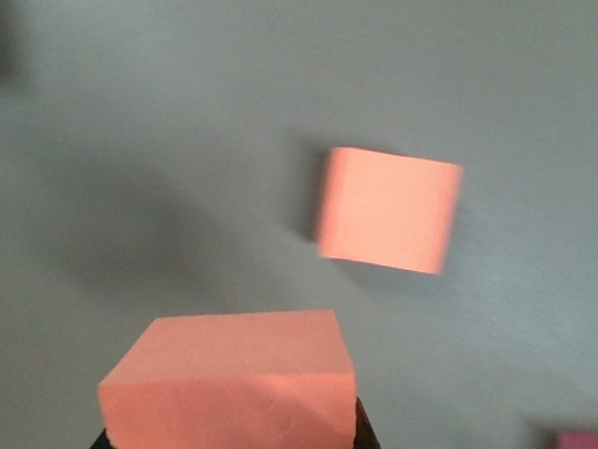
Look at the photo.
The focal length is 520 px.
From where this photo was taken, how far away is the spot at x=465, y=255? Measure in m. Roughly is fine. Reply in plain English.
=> Looks like 0.34 m.
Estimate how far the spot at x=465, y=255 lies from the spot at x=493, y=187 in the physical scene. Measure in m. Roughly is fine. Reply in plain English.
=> Around 0.05 m, point to point.
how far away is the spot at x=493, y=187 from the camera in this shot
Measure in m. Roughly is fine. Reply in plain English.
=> Somewhere near 0.33 m.
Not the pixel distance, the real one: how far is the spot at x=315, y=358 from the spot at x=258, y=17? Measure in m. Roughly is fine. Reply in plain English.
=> Just about 0.26 m.
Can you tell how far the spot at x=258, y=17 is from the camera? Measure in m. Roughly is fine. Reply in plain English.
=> Maybe 0.33 m.
